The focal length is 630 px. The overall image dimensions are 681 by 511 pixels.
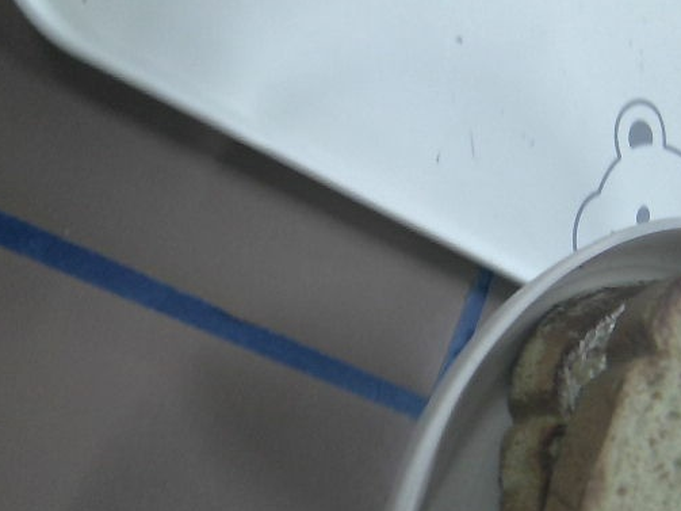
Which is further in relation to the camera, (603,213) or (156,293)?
(603,213)

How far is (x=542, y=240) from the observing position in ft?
0.884

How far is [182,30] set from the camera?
203 mm

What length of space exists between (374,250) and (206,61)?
88 mm

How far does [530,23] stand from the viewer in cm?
26.2

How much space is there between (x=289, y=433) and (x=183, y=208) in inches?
3.50

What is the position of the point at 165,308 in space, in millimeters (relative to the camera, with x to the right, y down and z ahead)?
(-57, 17, 206)

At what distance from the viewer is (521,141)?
0.262 m

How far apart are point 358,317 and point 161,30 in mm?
119

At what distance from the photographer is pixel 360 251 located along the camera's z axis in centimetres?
23.5

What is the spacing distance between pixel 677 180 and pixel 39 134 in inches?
10.81

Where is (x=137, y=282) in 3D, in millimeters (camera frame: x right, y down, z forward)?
(-65, 9, 202)

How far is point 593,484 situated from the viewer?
0.446 ft

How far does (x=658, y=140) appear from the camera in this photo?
0.296 metres

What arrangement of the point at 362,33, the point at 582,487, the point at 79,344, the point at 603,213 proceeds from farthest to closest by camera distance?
the point at 603,213 > the point at 362,33 > the point at 79,344 > the point at 582,487

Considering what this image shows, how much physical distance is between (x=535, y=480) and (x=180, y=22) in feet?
0.560

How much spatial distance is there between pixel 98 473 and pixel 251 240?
0.090m

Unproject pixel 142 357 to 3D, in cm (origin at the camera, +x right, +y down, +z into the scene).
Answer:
(-6.4, 3.3, 20.3)

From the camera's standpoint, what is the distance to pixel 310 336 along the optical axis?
0.229 m

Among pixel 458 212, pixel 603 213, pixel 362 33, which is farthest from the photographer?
pixel 603 213

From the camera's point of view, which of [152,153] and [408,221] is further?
[408,221]

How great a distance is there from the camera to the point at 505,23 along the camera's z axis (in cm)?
25.7

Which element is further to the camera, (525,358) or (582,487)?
(525,358)
